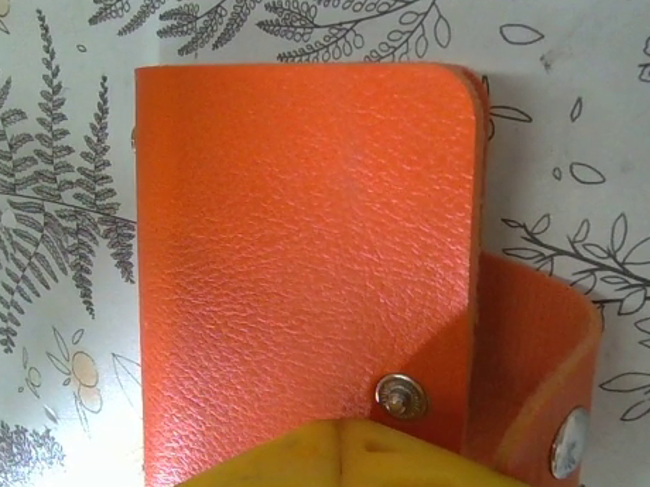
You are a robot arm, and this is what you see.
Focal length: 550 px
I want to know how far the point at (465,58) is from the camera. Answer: ~88 millimetres
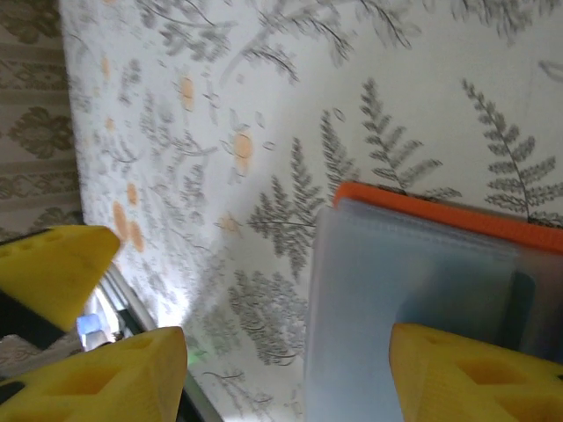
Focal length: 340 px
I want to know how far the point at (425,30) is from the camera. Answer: ~91 millimetres
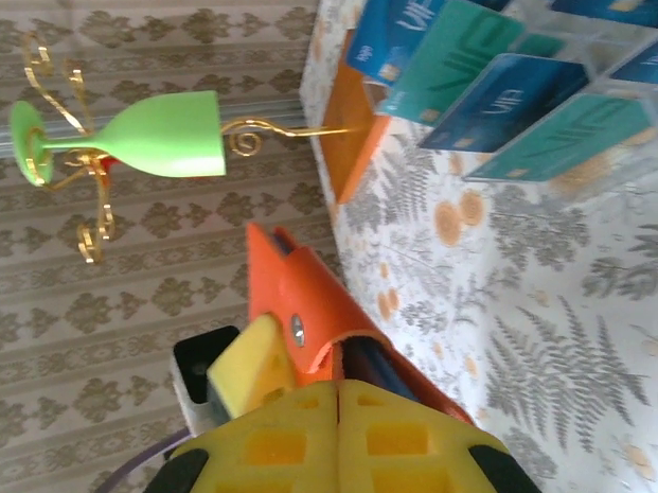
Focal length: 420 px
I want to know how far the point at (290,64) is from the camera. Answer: ~727 millimetres
